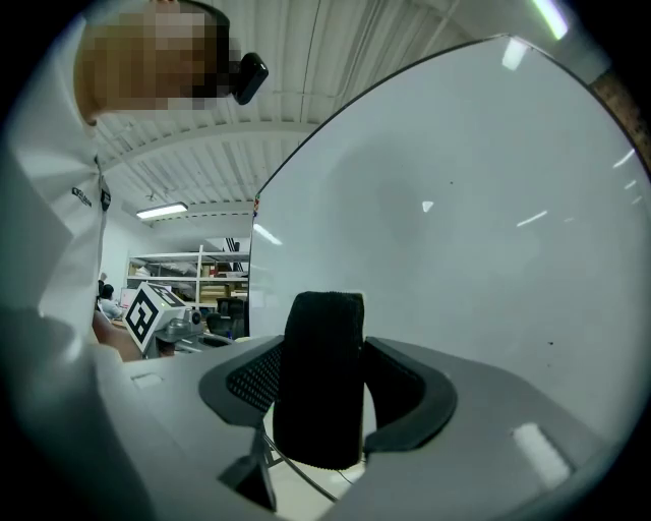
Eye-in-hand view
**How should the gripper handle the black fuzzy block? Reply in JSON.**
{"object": "black fuzzy block", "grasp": "close the jaws on its two long sides", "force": "light but firm", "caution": "avoid squeezing the soft surface too hard"}

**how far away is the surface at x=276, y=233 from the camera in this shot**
Approximately 52.9 cm.

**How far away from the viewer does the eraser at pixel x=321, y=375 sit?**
8.6 cm, roughly.

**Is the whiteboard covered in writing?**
No, the white surface has no writing on it.

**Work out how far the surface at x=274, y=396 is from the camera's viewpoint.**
Estimated at 7.9 cm.

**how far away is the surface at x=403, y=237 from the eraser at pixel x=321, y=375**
That's roughly 22.1 cm.

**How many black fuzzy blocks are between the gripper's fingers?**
There is one black fuzzy block between the fingers.

